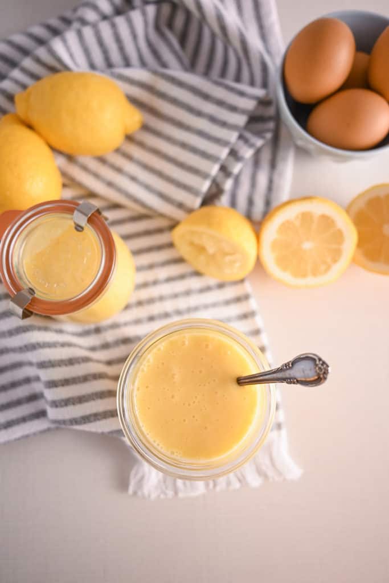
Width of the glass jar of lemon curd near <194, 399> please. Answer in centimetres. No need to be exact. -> That'd be about 9 centimetres.
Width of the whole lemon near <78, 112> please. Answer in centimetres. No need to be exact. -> That'd be about 5 centimetres.
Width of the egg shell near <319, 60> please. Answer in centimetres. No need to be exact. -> That'd be about 4 centimetres.
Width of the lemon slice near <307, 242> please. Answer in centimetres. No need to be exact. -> That'd be about 7 centimetres.
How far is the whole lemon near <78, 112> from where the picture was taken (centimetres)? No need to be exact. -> Its depth is about 49 centimetres.
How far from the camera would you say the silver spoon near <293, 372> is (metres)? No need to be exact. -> I'd say 0.41 metres.
